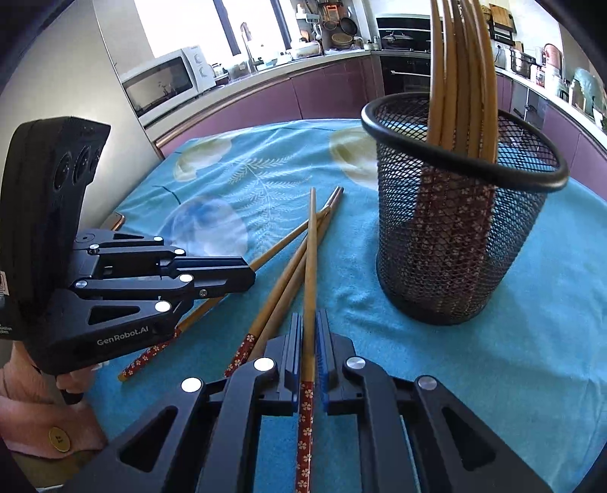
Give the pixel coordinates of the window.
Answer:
[258,22]

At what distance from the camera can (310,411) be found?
0.092 m

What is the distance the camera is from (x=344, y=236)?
0.163 meters

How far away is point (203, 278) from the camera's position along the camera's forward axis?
127mm

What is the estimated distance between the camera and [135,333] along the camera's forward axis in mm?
75

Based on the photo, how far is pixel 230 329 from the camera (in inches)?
5.40

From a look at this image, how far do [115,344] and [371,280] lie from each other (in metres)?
0.138

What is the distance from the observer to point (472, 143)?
7.7 cm

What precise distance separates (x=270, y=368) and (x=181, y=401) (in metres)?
0.033

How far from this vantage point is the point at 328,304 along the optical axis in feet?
0.439

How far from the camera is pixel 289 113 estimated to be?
90.8cm

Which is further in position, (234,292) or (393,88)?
(393,88)

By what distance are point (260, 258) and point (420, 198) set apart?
116 millimetres

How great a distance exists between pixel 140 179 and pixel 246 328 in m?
0.497

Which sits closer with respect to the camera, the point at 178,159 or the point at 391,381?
the point at 391,381

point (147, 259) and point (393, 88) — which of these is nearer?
point (147, 259)

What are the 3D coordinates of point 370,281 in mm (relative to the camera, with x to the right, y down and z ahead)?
(39, 11, 137)

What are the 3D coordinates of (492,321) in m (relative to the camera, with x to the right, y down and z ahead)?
(0.106, 0.033, 0.098)
